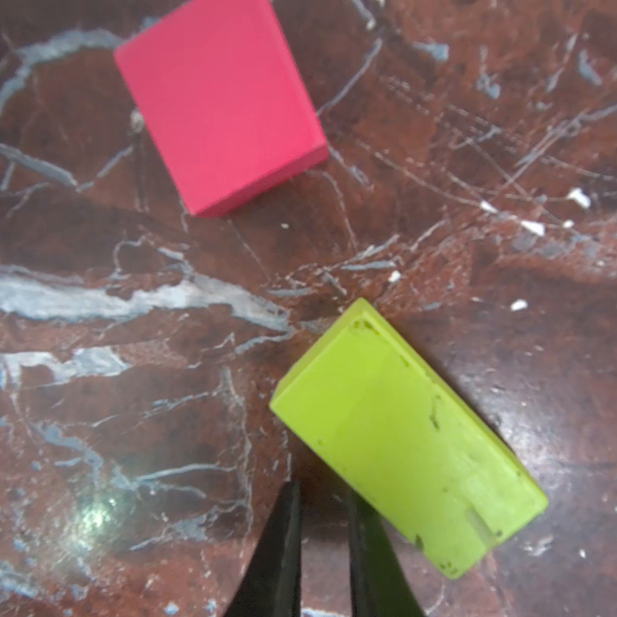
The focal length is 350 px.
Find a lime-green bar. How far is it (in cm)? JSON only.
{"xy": [404, 443], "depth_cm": 7.6}
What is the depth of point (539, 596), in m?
0.101
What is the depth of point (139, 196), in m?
0.083
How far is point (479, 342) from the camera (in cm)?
8.7
